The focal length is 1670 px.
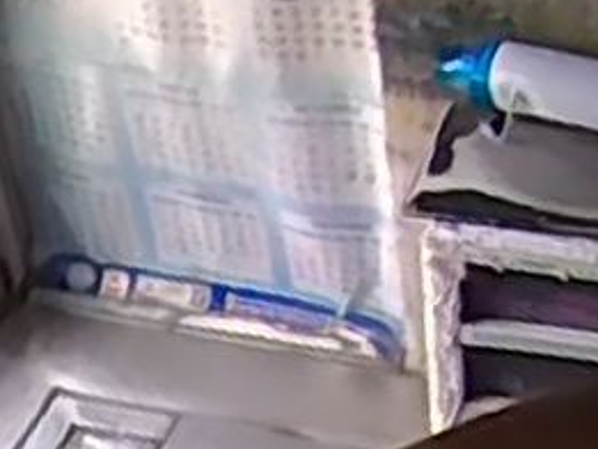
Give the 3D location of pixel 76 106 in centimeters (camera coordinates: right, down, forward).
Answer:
(-15.6, -8.3, 119.3)

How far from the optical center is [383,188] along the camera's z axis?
3.685 ft

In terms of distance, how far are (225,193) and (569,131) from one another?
31.2 centimetres

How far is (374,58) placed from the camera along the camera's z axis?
1.053m

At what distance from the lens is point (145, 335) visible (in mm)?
1257

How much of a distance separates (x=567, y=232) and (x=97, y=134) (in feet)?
1.388

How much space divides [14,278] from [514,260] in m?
0.508

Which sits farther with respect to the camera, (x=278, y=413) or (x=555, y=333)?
(x=278, y=413)

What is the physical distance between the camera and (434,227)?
2.998 feet

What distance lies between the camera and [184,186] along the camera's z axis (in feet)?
3.935

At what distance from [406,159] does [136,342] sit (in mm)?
296

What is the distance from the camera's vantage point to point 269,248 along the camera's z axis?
1203 millimetres

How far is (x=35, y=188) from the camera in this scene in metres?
1.251

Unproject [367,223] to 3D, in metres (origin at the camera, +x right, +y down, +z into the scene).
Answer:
(0.048, -0.001, 1.152)

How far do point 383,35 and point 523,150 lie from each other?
123 millimetres

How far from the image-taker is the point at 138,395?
1.205 meters

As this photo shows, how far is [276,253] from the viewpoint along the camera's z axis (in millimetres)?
1202

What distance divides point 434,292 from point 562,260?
0.251 feet

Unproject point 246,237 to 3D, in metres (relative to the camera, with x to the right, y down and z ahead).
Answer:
(-0.038, 0.009, 1.205)
